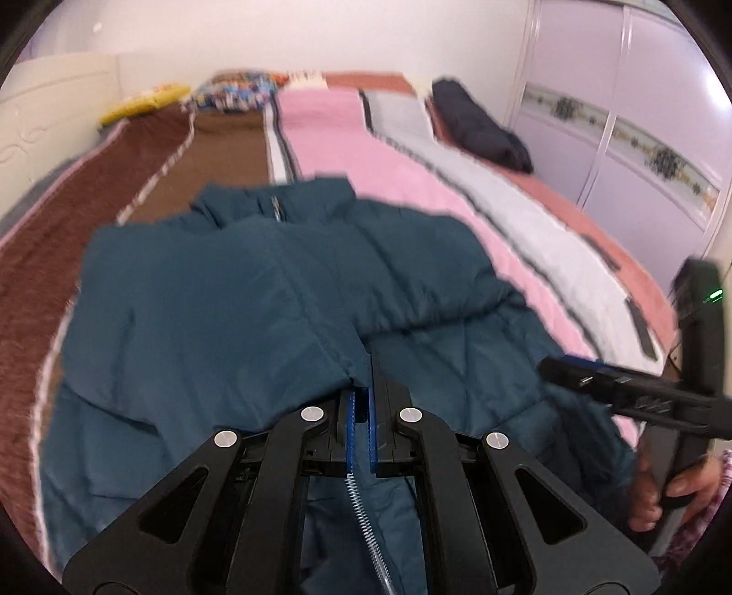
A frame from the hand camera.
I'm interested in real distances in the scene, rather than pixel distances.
What distance is there between the spot at (447, 408) and the spot at (476, 261)?
Taking depth into account, the spot at (447, 408) and the spot at (476, 261) are 19.5 centimeters apart.
Give me the depth of the spot at (543, 141).
The spot at (543, 141) appears at a camera distance of 141.9 centimeters.
Along the viewing direction, how far away is the spot at (447, 408)?
From the viewpoint of this photo, the spot at (447, 408) is 19.0 centimeters away.
How far away from the viewer does the spot at (487, 347) sit?
From where the picture was taken, the spot at (487, 347) is about 24.2 centimeters away.
In this picture, how far from the camera is the spot at (450, 93)?
The camera's distance to the spot at (450, 93) comes out to 105.9 centimeters.
If I'm looking through this camera, how far away is the spot at (476, 261)?
The depth of the spot at (476, 261) is 31.8 centimeters.
Camera distance of the spot at (406, 422)?
The spot at (406, 422) is at a depth of 7.2 centimeters.
